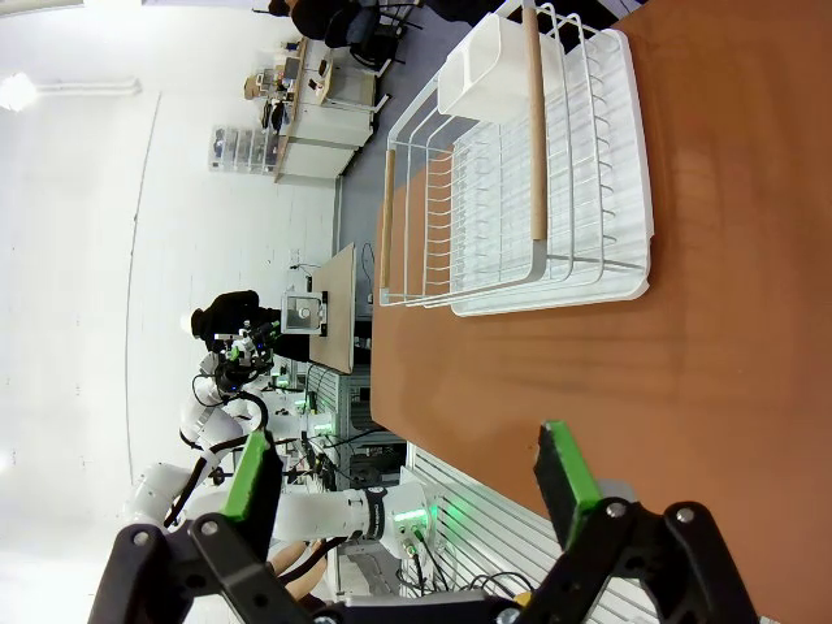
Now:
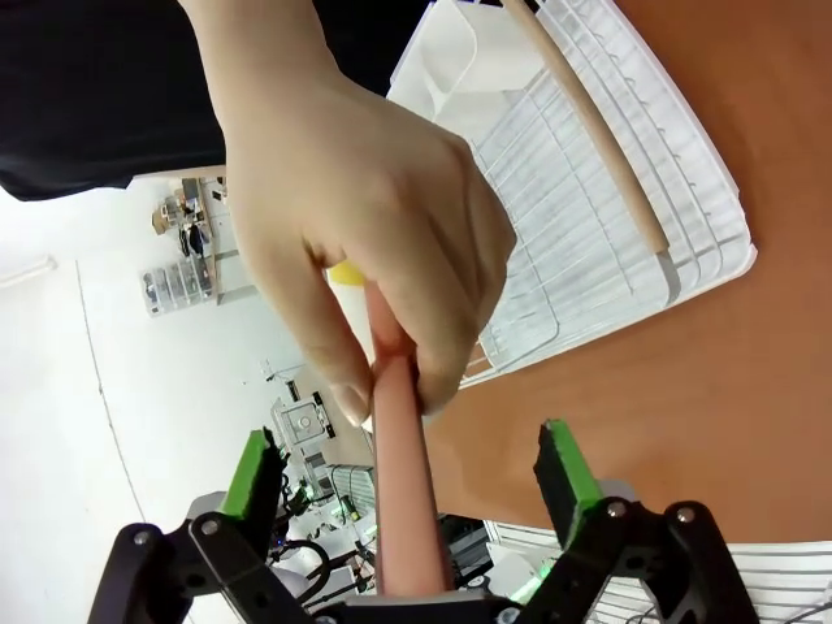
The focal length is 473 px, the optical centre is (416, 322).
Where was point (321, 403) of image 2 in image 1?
[326, 303]
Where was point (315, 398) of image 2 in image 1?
[323, 296]
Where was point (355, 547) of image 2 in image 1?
[299, 436]
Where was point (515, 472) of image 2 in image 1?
[438, 402]
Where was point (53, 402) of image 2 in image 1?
[89, 213]
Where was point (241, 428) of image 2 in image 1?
hidden
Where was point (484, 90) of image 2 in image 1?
[503, 89]
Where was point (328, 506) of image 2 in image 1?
[294, 396]
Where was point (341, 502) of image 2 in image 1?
[307, 396]
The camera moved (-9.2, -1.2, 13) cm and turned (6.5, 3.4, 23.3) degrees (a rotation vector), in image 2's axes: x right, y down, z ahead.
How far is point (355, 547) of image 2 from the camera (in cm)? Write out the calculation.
Match in image 1: (299, 436)
Lens distortion: too large to triangulate
Estimated depth ≈ 187.2 cm
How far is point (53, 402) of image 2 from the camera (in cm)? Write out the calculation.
Match in image 1: (89, 213)
Lens distortion: too large to triangulate
Estimated depth ≈ 403.9 cm
